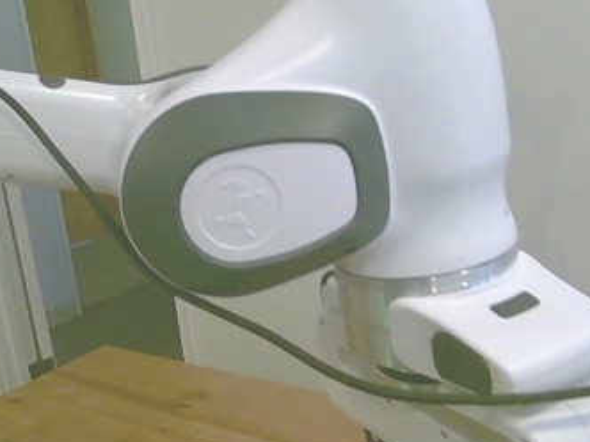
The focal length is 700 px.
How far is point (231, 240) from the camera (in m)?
0.277
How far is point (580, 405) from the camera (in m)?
0.277
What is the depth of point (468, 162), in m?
0.285
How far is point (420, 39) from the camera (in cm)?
27.1
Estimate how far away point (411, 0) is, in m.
0.270
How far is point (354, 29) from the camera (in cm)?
27.4
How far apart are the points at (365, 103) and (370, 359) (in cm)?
12.3
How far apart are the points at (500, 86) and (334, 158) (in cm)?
8.2
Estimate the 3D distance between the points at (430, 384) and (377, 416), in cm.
7.4
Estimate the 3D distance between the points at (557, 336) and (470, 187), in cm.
6.9
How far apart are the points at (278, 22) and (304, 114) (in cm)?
4.9
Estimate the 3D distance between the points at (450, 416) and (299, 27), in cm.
19.4
